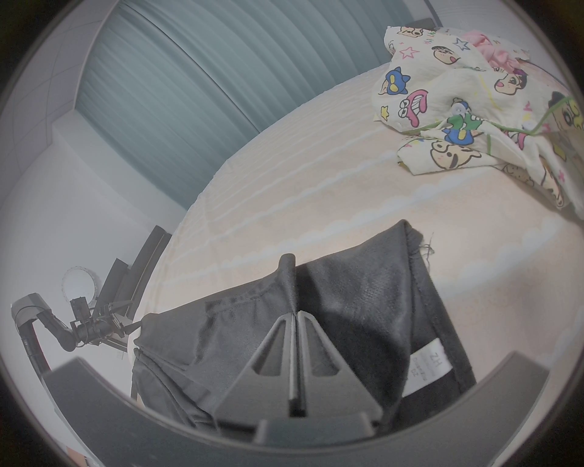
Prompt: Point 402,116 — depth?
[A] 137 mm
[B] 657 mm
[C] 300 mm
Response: [A]

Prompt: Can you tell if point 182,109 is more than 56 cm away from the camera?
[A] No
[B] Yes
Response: [B]

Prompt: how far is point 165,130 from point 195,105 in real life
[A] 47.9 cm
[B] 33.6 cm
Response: [A]

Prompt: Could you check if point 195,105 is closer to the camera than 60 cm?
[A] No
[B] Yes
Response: [A]

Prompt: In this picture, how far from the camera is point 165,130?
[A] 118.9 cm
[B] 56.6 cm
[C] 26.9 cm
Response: [A]

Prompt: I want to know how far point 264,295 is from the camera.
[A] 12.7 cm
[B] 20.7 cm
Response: [A]

